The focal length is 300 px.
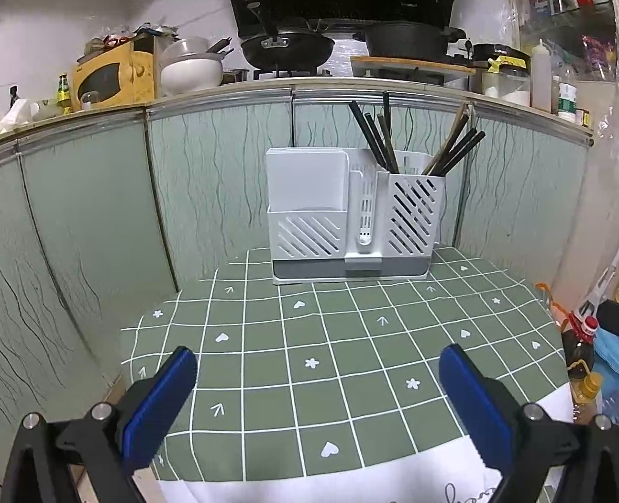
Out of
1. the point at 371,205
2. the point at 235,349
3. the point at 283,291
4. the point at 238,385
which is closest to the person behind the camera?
the point at 238,385

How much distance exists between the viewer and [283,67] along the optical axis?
0.851 metres

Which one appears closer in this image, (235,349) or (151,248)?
(235,349)

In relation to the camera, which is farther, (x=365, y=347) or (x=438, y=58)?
(x=438, y=58)

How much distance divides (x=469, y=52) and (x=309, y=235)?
120.9 centimetres

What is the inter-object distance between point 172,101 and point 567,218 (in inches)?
48.06

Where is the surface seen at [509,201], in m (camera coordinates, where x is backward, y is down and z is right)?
(-0.666, -0.145, 0.547)

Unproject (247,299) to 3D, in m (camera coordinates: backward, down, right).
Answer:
(-0.394, 0.066, -0.085)

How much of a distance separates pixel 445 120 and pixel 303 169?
477 millimetres

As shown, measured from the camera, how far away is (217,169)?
76.9 centimetres

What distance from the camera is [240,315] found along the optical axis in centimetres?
36.3

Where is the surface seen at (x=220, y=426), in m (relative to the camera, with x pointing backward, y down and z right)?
(-0.220, 0.155, -0.080)

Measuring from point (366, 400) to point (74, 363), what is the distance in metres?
0.671

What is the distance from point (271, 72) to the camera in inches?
35.72

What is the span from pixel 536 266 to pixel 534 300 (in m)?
0.528

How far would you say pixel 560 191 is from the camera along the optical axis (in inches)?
24.28

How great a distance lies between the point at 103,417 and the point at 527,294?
1.679 feet

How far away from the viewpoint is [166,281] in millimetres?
933

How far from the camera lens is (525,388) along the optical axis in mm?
232

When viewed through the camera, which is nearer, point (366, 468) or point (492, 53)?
point (366, 468)

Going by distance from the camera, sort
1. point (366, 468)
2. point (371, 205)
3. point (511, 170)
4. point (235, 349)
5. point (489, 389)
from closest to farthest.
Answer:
point (489, 389), point (366, 468), point (235, 349), point (371, 205), point (511, 170)

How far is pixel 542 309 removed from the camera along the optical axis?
0.339m

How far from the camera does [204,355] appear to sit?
29.8 cm
